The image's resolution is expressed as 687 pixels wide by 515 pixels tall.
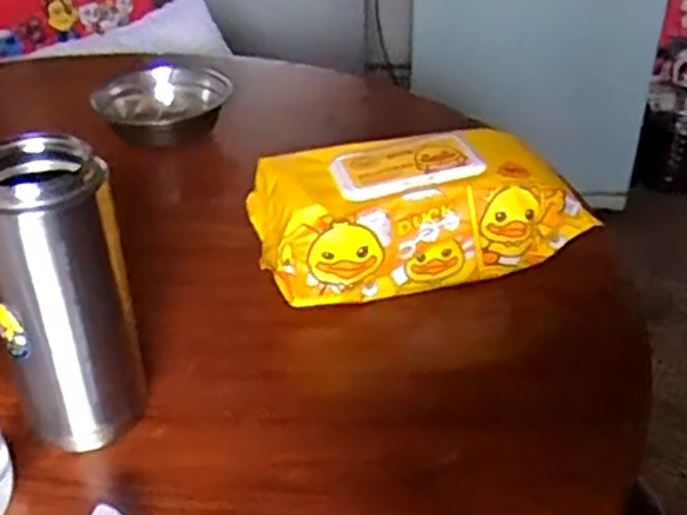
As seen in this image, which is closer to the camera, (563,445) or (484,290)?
(563,445)

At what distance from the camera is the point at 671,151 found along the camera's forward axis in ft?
7.12

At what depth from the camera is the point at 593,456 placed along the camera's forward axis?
0.43 m

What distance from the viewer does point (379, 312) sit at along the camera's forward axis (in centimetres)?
54.0

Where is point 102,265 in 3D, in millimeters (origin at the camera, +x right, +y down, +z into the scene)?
(-118, 4, 411)

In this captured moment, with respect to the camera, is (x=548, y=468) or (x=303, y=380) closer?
(x=548, y=468)

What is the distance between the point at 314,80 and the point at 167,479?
0.55m

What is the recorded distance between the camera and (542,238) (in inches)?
22.01

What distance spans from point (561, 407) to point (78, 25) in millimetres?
917

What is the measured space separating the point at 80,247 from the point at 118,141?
0.35m

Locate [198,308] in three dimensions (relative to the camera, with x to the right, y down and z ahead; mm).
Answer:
(-94, 33, 537)

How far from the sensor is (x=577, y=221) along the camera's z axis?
1.804ft

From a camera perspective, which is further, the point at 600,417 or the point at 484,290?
the point at 484,290

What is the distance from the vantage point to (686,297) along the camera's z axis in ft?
5.42

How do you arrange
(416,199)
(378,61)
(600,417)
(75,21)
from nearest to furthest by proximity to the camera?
(600,417) → (416,199) → (75,21) → (378,61)

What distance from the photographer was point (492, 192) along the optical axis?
52.7cm

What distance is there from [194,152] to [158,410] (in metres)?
0.33

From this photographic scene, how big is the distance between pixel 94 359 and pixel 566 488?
24.6 cm

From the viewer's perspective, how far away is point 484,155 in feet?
1.87

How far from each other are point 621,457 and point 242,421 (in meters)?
0.20

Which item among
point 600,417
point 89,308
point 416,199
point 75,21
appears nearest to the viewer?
point 89,308

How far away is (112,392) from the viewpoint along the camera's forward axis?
0.44 meters

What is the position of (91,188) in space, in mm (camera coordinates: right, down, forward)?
(-119, -33, 393)
